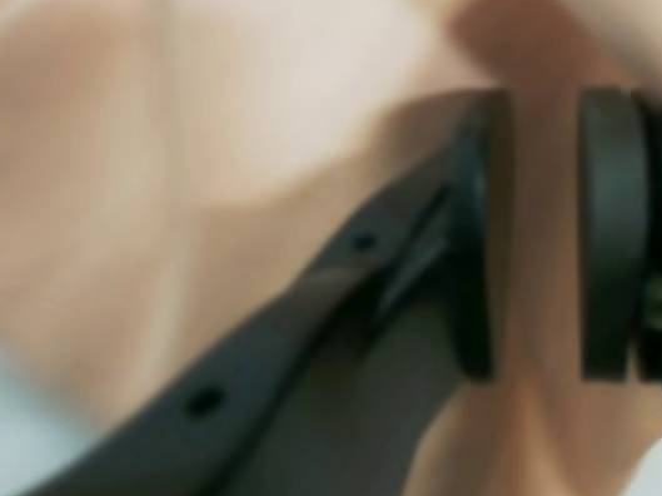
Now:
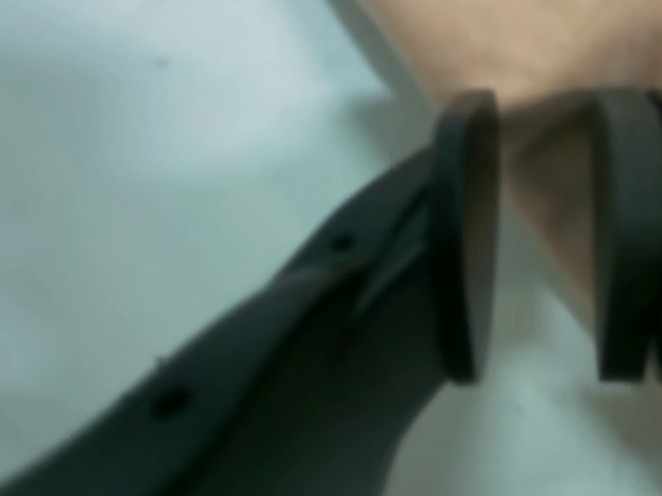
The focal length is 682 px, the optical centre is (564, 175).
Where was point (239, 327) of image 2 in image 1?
on the gripper
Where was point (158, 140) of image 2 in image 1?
out of view
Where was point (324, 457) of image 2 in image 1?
on the gripper
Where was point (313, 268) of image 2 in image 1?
on the gripper
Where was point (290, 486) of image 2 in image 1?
on the gripper
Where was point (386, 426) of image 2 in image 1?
on the gripper
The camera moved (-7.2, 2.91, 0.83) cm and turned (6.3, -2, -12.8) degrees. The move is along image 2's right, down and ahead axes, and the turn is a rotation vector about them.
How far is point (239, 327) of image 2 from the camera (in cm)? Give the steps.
Match in image 1: it moves with the camera, so can't triangulate
Depth by eye ≈ 7.0 cm
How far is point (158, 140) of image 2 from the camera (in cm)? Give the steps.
Match in image 1: out of view, so can't triangulate
Depth by eye ≈ 14.4 cm
